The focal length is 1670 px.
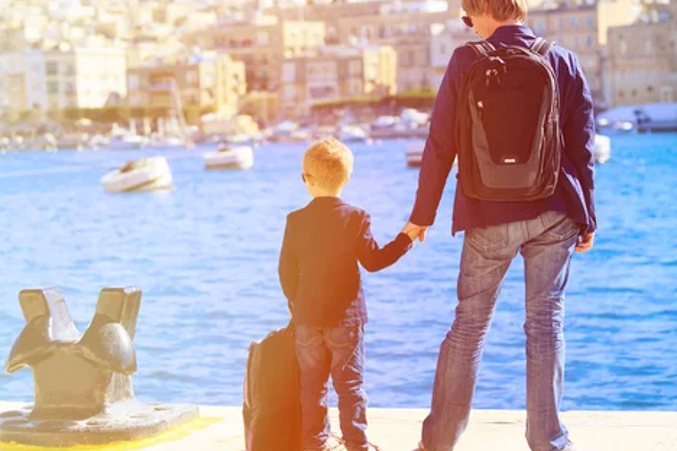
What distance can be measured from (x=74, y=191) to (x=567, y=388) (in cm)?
4244

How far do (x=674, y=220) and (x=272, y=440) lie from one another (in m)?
31.0

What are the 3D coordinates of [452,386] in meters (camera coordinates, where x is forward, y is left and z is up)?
(3.89, -0.26, -0.37)

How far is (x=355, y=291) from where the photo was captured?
3937mm

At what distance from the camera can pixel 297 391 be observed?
4041 millimetres

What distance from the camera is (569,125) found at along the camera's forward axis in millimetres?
3807

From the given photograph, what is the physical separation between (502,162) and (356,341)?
1.88 ft

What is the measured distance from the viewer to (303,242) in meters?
3.94

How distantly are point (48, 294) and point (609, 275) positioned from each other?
18.4 metres

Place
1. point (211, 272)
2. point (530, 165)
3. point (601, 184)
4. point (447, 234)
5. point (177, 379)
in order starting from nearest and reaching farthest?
point (530, 165) < point (177, 379) < point (211, 272) < point (447, 234) < point (601, 184)

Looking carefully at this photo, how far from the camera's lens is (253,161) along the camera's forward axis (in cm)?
7100

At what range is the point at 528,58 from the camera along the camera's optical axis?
145 inches

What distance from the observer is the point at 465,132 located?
3751 mm

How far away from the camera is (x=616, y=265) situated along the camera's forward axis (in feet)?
79.2

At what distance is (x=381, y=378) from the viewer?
1176 centimetres

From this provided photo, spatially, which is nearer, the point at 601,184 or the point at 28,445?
the point at 28,445

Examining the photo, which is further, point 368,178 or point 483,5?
point 368,178

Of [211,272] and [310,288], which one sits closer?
[310,288]

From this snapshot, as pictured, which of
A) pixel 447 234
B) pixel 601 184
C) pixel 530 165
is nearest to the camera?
pixel 530 165

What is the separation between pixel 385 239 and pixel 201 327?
45.0 ft

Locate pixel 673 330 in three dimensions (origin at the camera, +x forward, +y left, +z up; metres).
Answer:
(15.63, -3.12, -0.98)

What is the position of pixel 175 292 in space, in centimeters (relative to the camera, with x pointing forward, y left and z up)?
(2089, 204, -84)

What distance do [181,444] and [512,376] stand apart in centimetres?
754
